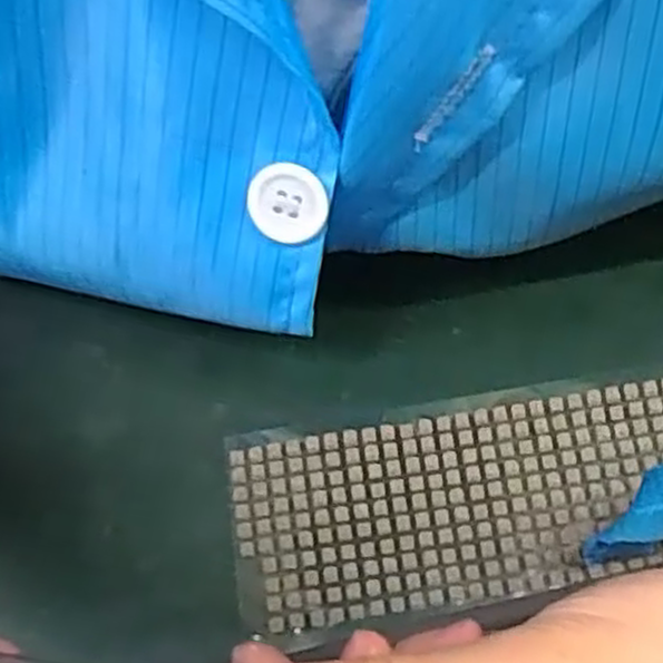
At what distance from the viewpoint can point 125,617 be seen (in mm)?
243

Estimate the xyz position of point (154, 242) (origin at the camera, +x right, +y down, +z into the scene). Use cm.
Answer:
(-4.6, -2.2, 23.6)

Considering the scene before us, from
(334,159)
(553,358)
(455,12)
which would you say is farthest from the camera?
(553,358)

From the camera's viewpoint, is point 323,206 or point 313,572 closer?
point 323,206

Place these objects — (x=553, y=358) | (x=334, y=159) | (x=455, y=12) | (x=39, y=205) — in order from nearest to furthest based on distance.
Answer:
(x=455, y=12), (x=334, y=159), (x=39, y=205), (x=553, y=358)

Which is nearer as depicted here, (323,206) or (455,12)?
(455,12)

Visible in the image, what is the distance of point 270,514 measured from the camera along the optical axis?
25.4cm

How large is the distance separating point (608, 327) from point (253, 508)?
0.414 ft

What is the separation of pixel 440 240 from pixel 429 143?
38mm

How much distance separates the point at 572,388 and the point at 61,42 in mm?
165

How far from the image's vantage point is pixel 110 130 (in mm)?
226

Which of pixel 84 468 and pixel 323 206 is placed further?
pixel 84 468

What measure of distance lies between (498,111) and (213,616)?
158 millimetres

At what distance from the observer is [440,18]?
7.68 inches

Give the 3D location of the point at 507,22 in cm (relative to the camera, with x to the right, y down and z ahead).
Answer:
(3.9, -6.5, 19.8)

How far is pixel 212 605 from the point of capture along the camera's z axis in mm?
246

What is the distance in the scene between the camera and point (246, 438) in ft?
0.877

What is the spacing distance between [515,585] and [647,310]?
10.1 centimetres

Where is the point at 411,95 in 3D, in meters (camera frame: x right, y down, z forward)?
(0.019, -0.053, 0.208)

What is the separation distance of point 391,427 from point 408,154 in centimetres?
8.4

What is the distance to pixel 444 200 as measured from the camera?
0.239 m

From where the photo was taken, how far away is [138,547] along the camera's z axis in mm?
255

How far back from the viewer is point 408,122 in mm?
214
